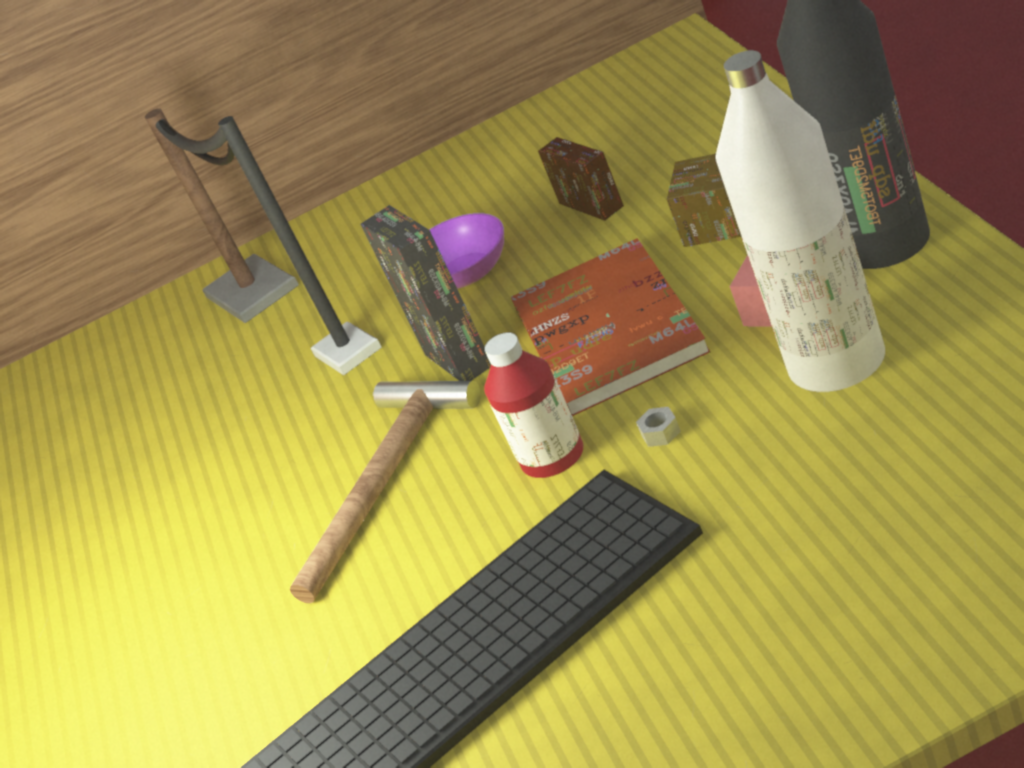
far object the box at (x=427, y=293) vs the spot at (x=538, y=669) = box at (x=427, y=293)
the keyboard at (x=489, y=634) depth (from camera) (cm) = 137
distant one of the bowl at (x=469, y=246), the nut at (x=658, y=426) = bowl
